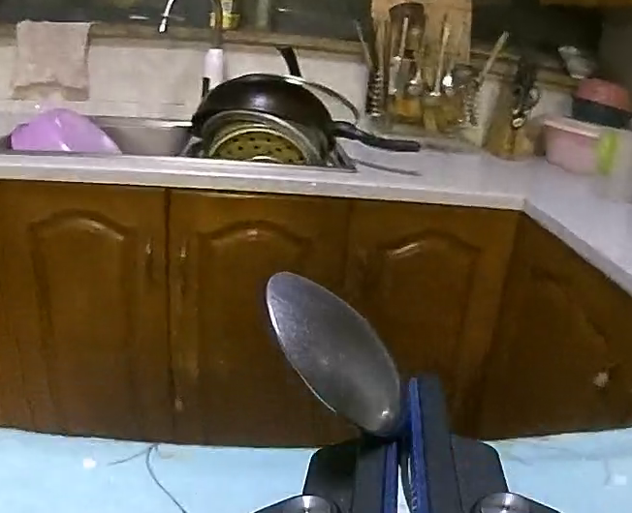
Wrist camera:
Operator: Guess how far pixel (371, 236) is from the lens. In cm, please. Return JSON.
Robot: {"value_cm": 107.1}
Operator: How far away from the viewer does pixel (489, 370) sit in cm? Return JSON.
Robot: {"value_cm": 118.0}
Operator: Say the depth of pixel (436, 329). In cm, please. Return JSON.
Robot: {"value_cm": 113.6}
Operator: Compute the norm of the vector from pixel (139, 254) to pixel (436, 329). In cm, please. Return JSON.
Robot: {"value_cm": 56.7}
